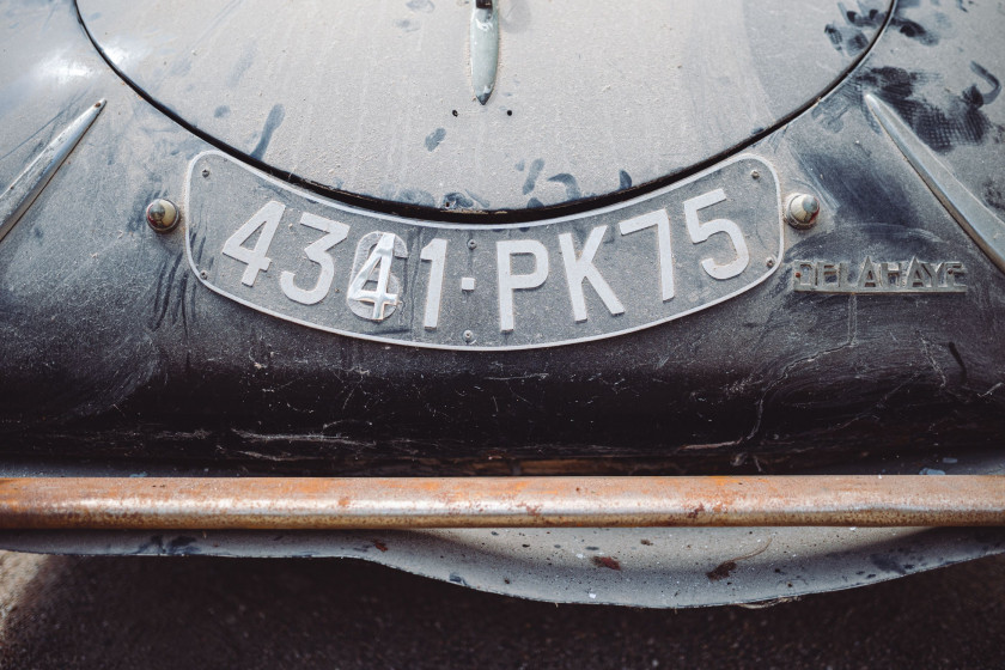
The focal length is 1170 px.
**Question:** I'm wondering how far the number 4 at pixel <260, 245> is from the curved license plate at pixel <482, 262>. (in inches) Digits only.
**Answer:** 7.3

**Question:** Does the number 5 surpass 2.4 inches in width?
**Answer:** No

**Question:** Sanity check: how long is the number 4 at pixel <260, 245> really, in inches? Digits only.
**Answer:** 2.9

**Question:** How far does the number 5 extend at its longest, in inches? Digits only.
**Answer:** 2.8

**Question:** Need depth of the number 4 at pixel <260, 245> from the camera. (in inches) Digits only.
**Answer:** 38.3

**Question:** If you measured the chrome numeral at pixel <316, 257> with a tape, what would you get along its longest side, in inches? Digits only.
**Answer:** 2.9

